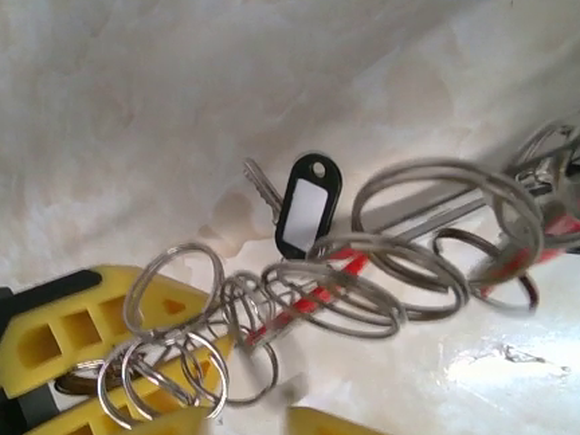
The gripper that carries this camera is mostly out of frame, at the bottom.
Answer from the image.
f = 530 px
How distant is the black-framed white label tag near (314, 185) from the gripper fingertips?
13.0 centimetres.
